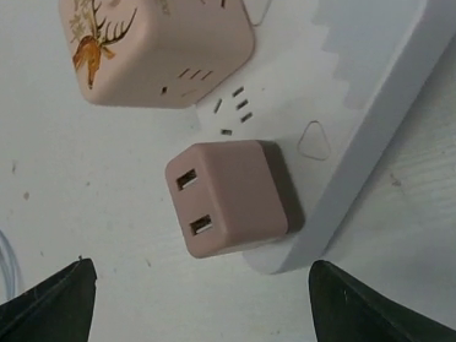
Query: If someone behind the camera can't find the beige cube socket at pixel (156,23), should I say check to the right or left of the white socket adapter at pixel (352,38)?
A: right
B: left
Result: B
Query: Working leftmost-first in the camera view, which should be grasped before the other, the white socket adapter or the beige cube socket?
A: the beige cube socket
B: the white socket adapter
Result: A
